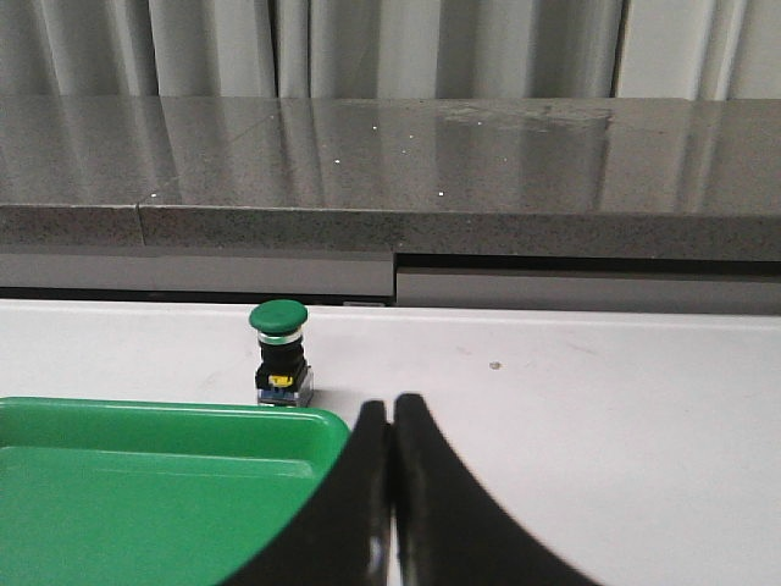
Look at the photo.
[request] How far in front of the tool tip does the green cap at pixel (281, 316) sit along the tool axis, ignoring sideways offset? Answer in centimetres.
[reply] approx. 26 centimetres
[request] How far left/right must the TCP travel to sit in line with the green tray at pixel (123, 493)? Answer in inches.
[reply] 6 inches to the left
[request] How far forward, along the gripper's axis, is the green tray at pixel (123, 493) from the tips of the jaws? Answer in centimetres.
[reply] approx. 19 centimetres
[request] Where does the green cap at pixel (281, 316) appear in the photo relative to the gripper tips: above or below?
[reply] above
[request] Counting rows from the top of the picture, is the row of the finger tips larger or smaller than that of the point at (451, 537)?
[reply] smaller
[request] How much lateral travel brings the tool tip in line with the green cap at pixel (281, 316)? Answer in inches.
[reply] 3 inches to the left
